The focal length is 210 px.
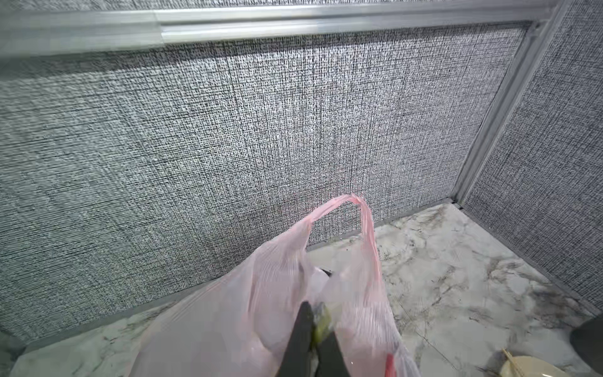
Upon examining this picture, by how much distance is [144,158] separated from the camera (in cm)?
34.8

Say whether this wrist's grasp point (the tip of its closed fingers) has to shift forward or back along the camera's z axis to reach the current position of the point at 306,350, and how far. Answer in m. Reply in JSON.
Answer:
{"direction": "back", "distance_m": 0.031}

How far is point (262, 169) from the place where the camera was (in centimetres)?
43.2

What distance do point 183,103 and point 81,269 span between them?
377mm

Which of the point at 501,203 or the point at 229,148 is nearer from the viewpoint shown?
the point at 229,148

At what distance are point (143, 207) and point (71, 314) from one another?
28.9cm

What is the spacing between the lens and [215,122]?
35.5cm

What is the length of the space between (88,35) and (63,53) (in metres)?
0.067

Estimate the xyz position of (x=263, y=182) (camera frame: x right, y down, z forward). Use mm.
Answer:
(-96, -18, 449)

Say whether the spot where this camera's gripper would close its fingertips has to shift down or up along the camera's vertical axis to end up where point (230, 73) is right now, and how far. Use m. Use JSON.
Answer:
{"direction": "up", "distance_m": 0.220}

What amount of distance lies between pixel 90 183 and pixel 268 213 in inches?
12.17

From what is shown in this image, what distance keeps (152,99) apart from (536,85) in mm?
776

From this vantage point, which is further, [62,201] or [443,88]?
[443,88]

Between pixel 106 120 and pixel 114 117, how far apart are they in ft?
0.039

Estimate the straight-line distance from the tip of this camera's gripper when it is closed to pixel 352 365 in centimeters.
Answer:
9.7

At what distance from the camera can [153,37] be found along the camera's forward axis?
0.801 feet

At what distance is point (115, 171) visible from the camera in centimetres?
34.4

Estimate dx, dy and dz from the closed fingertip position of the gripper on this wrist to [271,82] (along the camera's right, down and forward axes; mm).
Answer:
(-62, -221, 254)

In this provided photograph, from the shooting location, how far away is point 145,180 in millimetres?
366

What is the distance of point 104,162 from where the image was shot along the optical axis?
1.092ft

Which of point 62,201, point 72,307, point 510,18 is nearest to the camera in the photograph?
point 62,201

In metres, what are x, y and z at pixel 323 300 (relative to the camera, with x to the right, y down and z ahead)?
(0.013, 0.089, 0.184)

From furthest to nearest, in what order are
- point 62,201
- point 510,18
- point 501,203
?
point 501,203 → point 510,18 → point 62,201

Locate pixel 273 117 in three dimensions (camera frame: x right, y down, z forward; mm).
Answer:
(-64, -126, 382)

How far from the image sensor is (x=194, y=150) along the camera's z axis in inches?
14.51

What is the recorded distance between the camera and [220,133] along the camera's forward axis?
0.367 metres

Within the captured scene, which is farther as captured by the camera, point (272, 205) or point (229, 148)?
point (272, 205)
